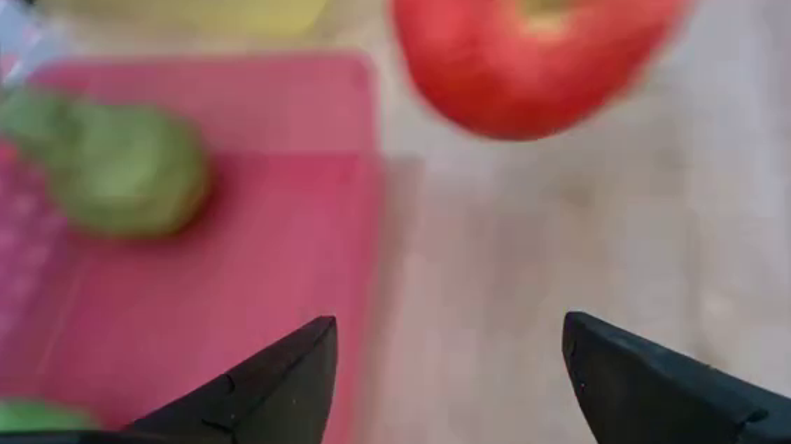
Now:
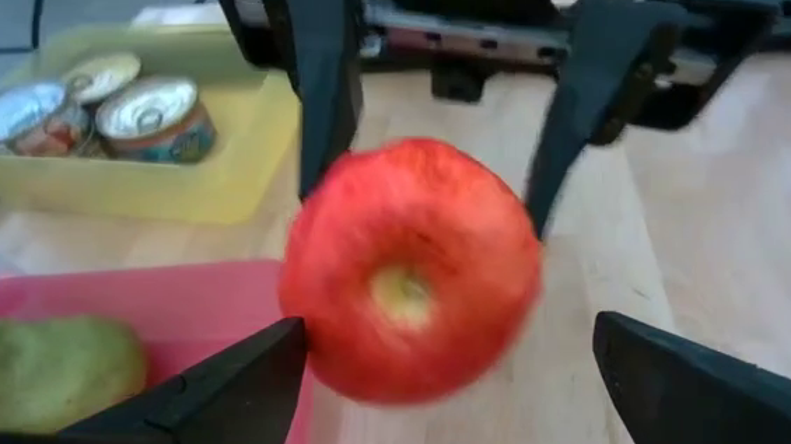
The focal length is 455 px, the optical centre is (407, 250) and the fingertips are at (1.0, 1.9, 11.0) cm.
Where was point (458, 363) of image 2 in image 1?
[584, 90]
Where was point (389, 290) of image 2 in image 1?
[528, 0]
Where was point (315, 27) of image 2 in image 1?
out of view
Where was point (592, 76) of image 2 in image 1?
out of view
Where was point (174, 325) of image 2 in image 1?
[243, 129]
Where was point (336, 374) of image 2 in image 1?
[450, 92]
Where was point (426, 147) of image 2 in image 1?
out of view
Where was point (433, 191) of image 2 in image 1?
out of view
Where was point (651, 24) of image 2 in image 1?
out of view
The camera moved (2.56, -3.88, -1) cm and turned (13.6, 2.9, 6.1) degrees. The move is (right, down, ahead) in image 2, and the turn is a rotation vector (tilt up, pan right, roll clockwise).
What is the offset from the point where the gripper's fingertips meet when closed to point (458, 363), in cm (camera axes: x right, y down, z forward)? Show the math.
In image 1: (584, 90)
Lens distortion: small
With the camera's turn undone = (584, 90) rotated by (-13.6, -2.9, -6.1) degrees = (538, 190)
Parallax in y = 190 - 363 = -173 px
Pixels from centre = 190 - 250 = -60 px
Depth = (focal length * move down - pixels from centre * move ahead) / parallax = (455 * (-3.88) - (-60) * (-1)) / (-173) = (-1765.4 - 60) / (-173) = -1825.4 / (-173) = 10.6 cm
Right of the camera = (x - centre x) * depth / focal length = (458 - 407) * 10.6 / 455 = 1.2 cm
Down from the camera = (y - centre y) * depth / focal length = (363 - 250) * 10.6 / 455 = 2.6 cm
From the fingertips = (right, down, depth) - fingertips = (1.2, 2.6, 10.6) - (1.0, 1.9, 11.0) = (0.2, 0.7, -0.4) cm
If I closed now, would that point be between the fingertips? yes
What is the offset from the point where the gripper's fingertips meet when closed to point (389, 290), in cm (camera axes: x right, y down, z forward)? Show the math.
In image 1: (528, 0)
Lens distortion: small
With the camera's turn undone = (528, 0) rotated by (-13.6, -2.9, -6.1) degrees = (475, 119)
Parallax in y = 119 - 290 = -171 px
Pixels from centre = 119 - 250 = -131 px
Depth = (focal length * move down - pixels from centre * move ahead) / parallax = (455 * (-3.88) - (-131) * (-1)) / (-171) = (-1765.4 - 131) / (-171) = -1896.4 / (-171) = 11.1 cm
Right of the camera = (x - centre x) * depth / focal length = (389 - 407) * 11.1 / 455 = -0.4 cm
Down from the camera = (y - centre y) * depth / focal length = (290 - 250) * 11.1 / 455 = 1.0 cm
From the fingertips = (right, down, depth) - fingertips = (-0.4, 1.0, 11.1) - (1.0, 1.9, 11.0) = (-1.4, -0.9, 0.1) cm
If I closed now, would that point be between the fingertips? yes
